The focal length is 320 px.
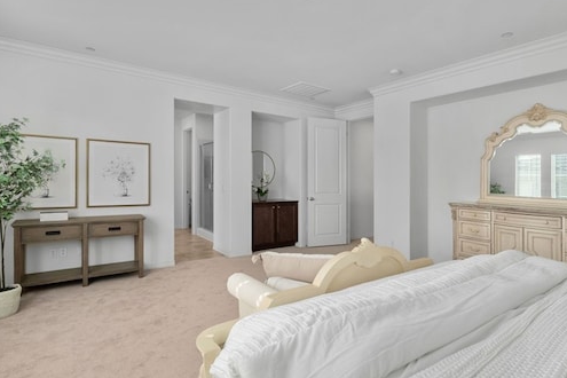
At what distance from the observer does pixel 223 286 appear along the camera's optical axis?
12.1 ft

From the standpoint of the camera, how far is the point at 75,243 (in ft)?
13.3

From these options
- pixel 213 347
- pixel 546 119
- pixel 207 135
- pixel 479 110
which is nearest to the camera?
pixel 213 347

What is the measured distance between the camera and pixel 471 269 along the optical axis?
1.45 meters

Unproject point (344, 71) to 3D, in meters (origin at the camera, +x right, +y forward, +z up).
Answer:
(0.82, 4.15, 1.55)

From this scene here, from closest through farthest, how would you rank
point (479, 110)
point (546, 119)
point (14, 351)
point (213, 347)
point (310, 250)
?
point (213, 347) → point (14, 351) → point (546, 119) → point (479, 110) → point (310, 250)

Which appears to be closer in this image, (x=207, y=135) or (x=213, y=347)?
(x=213, y=347)

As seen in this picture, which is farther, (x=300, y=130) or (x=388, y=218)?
(x=300, y=130)

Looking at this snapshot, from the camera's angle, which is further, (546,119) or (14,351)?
(546,119)

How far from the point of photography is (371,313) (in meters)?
0.98

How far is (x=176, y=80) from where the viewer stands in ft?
15.0

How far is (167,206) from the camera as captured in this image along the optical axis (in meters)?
4.57

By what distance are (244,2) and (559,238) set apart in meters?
3.79

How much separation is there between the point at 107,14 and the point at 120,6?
9.4 inches

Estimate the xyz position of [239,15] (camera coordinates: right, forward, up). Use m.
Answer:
(-0.37, 2.84, 1.52)

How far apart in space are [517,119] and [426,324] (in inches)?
149

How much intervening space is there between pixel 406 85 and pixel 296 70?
1.58 metres

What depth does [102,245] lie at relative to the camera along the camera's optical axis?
13.8ft

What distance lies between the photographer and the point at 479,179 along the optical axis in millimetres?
4036

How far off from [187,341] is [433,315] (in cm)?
202

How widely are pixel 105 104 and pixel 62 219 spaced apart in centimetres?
143

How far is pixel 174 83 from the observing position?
15.0ft

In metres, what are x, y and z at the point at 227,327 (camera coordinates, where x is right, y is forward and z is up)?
(-0.21, 1.26, -0.52)
